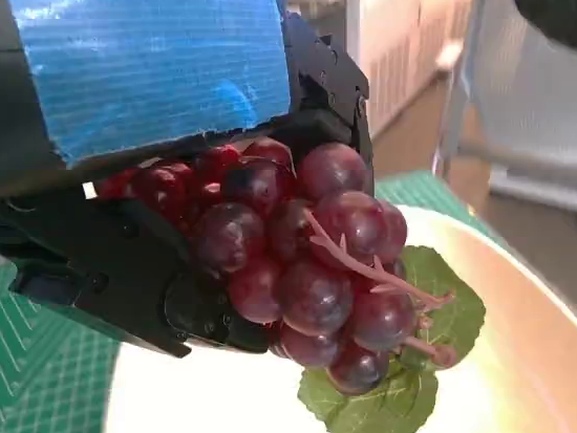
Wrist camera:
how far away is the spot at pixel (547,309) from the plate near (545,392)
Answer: The distance separating the plate near (545,392) and the spot at pixel (547,309) is roughly 5 centimeters.
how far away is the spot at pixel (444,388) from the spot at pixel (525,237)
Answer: The distance separating the spot at pixel (525,237) and the spot at pixel (444,388) is roughly 144 centimeters.
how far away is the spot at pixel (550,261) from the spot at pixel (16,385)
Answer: The distance separating the spot at pixel (16,385) and the spot at pixel (550,261) is roughly 151 centimeters.
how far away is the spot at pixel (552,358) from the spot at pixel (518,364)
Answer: The distance separating the spot at pixel (518,364) and the spot at pixel (552,358) is roughly 2 centimeters.
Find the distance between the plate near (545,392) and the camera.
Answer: The plate near (545,392) sits 23 centimeters from the camera.
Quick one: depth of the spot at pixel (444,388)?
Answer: The camera is separated from the spot at pixel (444,388) by 25 centimeters.
